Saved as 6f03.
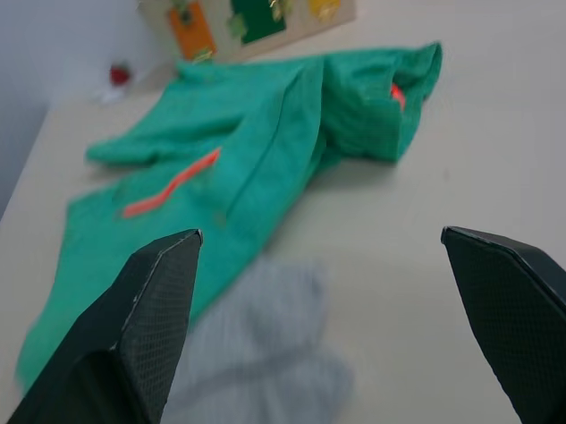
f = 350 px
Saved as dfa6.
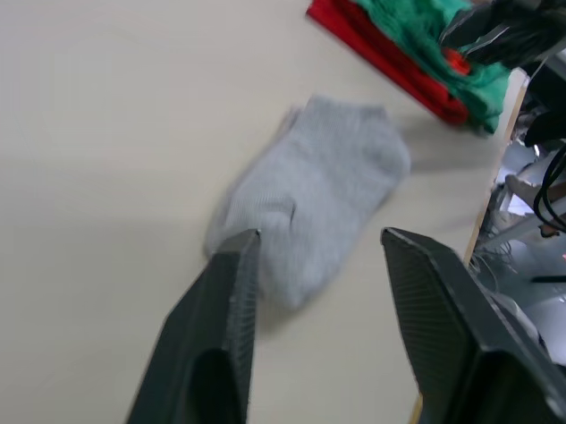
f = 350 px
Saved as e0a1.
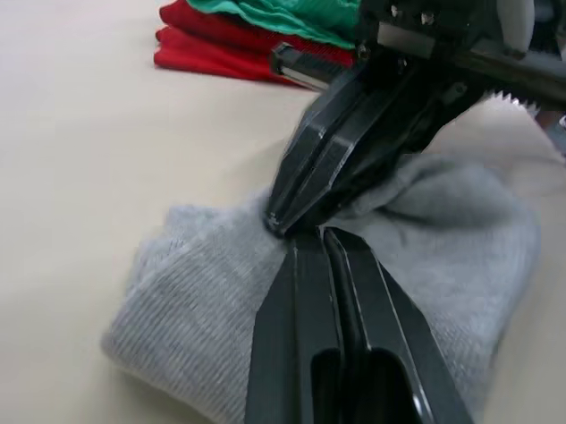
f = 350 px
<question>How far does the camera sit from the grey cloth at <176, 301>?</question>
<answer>72 millimeters</answer>
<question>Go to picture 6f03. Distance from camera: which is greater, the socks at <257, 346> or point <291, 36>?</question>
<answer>Point <291, 36></answer>
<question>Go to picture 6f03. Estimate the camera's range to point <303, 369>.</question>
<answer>166 millimeters</answer>
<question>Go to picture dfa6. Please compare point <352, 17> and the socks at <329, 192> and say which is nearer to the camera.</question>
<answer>The socks at <329, 192></answer>
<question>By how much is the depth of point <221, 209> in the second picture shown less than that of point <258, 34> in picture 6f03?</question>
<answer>309 millimeters</answer>
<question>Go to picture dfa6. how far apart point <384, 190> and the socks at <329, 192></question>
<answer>51 millimeters</answer>
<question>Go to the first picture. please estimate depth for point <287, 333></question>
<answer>179 millimeters</answer>
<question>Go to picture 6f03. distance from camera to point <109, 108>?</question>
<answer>545 millimeters</answer>
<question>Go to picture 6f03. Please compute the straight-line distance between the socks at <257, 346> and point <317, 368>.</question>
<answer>31 millimeters</answer>
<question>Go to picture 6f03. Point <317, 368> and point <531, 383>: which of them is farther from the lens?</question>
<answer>Point <317, 368></answer>
